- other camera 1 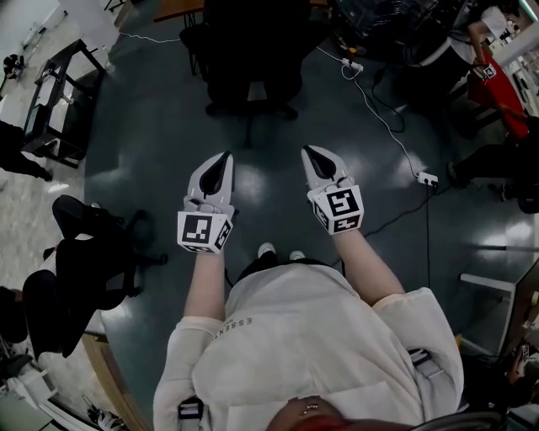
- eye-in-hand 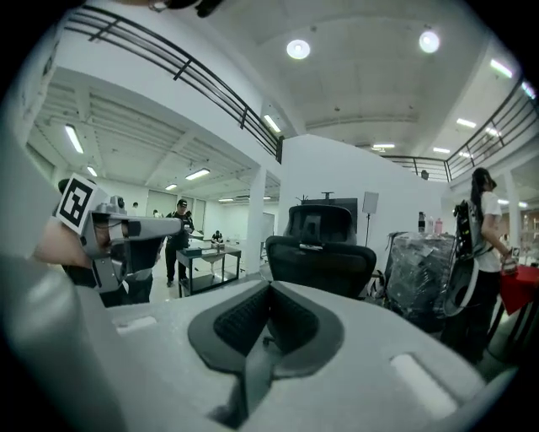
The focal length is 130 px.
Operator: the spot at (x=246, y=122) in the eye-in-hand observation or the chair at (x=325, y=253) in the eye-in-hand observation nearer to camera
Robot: The chair at (x=325, y=253) in the eye-in-hand observation
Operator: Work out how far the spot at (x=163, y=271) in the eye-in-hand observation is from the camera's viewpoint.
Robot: About 2.25 meters
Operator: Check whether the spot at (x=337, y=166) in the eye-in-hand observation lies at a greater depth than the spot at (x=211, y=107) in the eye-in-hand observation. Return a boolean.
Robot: True
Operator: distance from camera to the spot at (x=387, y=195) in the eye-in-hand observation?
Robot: About 1.98 meters
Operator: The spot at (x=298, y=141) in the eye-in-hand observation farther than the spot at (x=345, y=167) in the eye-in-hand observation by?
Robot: About 0.63 meters
